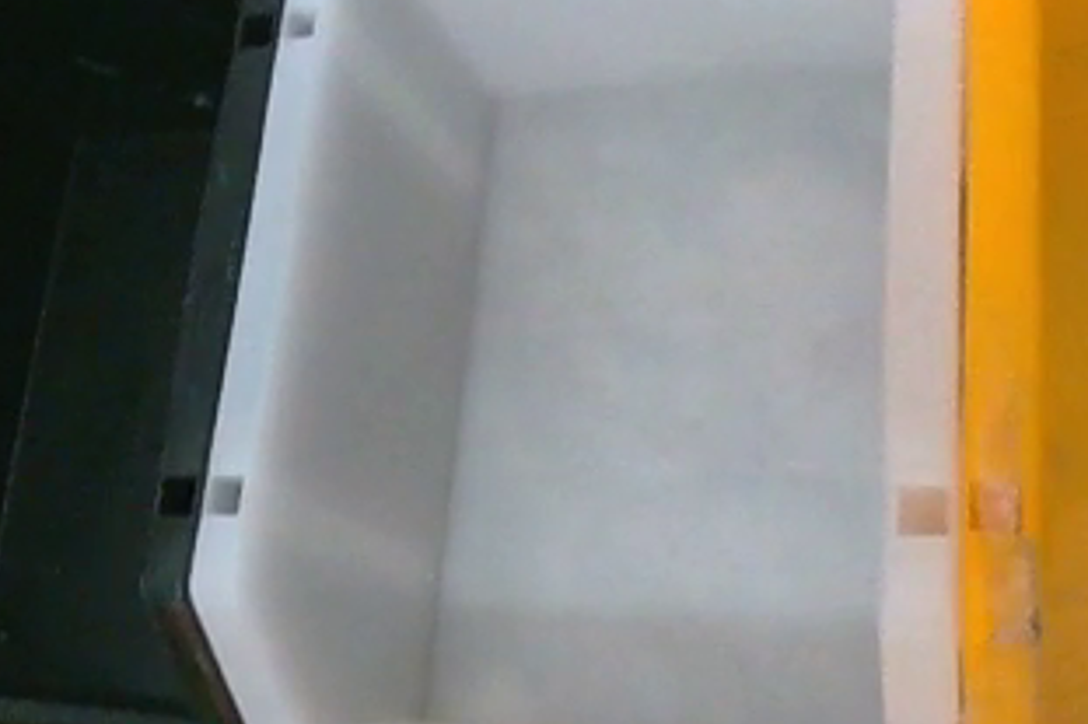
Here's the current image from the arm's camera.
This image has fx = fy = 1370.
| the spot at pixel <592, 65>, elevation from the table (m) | 0.015 |
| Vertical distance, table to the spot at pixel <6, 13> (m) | 0.063 |
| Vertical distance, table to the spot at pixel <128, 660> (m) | 0.000 |
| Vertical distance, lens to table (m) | 0.269 |
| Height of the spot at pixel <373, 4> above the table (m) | 0.066 |
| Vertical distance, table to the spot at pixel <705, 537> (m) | 0.000 |
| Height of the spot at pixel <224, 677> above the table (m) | 0.064 |
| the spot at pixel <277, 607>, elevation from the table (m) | 0.072 |
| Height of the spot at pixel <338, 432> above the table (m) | 0.059 |
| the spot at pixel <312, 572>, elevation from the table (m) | 0.062 |
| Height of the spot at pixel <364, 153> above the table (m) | 0.062 |
